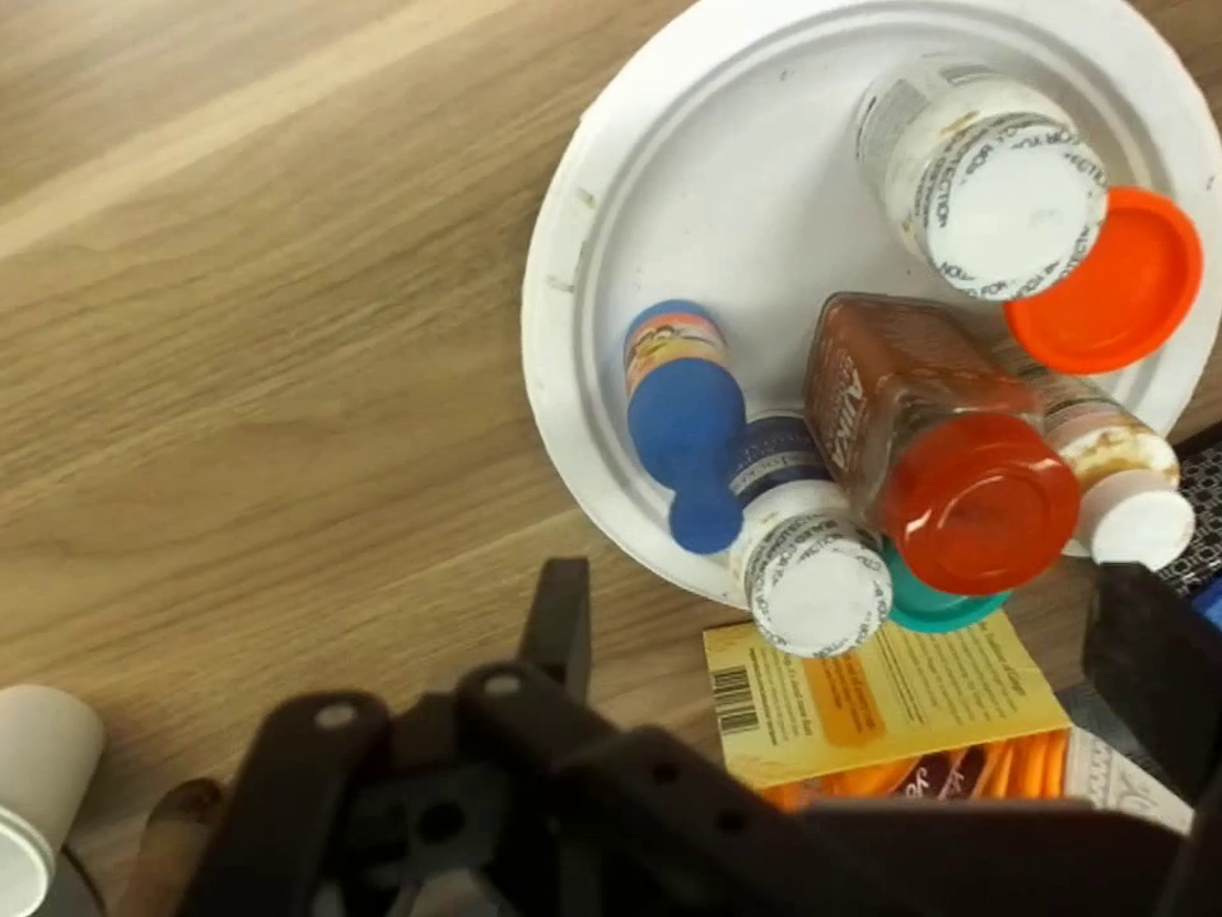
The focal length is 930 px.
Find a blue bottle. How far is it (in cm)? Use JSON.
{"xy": [688, 405], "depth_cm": 25.5}
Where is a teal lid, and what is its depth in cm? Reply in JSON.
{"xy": [931, 613], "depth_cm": 27.7}
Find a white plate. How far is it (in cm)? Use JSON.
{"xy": [709, 208], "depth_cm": 28.5}
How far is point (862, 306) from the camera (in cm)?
28.9
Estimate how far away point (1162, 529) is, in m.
0.238
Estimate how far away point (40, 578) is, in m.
0.333
